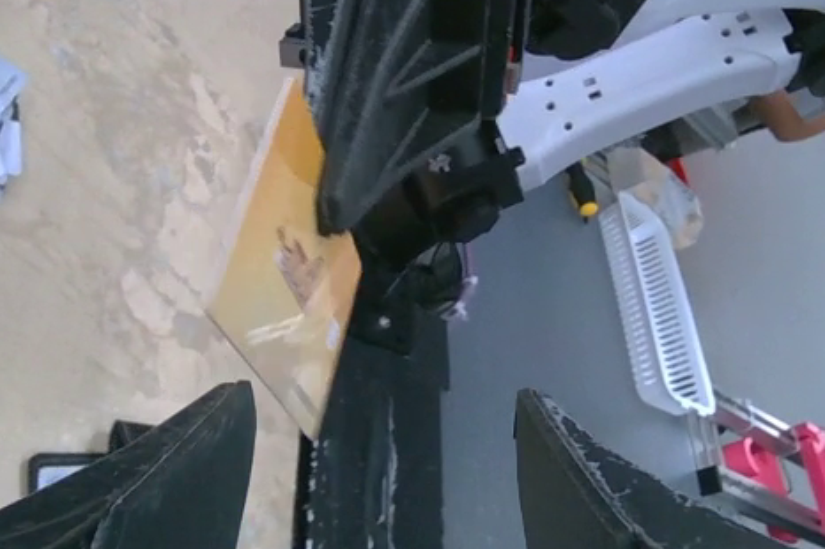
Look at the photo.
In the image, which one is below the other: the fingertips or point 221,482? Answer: point 221,482
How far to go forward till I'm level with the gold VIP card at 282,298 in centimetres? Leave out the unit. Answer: 3.0
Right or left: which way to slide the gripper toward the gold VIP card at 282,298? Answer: left
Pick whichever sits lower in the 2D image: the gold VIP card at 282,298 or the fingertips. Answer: the fingertips
